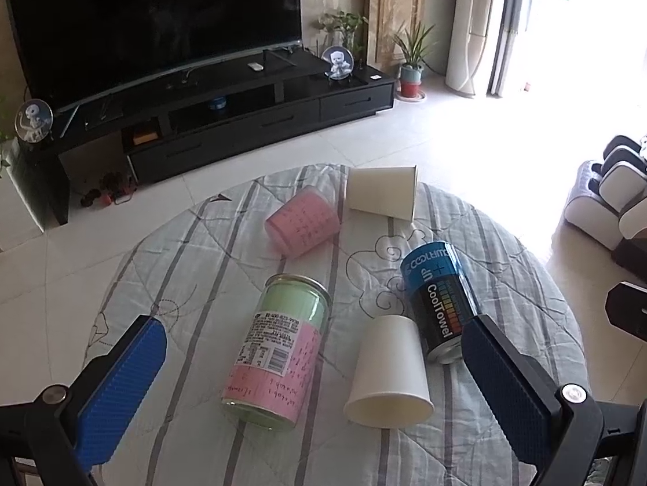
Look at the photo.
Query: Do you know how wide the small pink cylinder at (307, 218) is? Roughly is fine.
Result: About 78 millimetres.
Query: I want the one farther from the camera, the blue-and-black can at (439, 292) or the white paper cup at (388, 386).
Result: Probably the blue-and-black can.
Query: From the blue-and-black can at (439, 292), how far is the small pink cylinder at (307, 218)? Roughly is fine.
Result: It comes to 165 millimetres.
